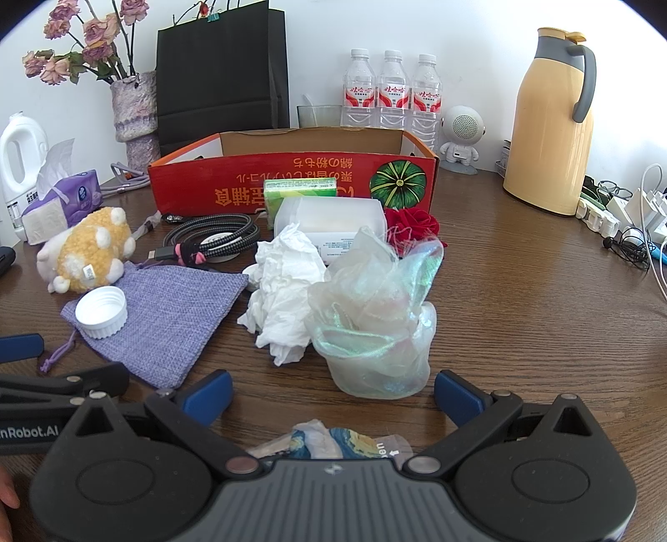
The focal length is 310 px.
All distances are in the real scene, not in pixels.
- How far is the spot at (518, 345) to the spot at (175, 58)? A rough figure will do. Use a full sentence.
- The direct distance between the spot at (518, 345) and the spot at (175, 58) works out to 0.68 m.
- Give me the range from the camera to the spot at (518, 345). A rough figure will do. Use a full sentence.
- Along the camera's viewing axis, the spot at (518, 345) is 0.18 m out.
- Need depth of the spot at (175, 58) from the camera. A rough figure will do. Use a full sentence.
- Along the camera's viewing axis, the spot at (175, 58) is 0.40 m out.
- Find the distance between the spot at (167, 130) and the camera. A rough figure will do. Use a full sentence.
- Looking through the camera, the spot at (167, 130) is about 0.49 m away.
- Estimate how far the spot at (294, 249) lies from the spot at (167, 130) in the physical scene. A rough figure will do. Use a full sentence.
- Measured in 3D, the distance from the spot at (167, 130) to the spot at (294, 249) is 0.53 m.
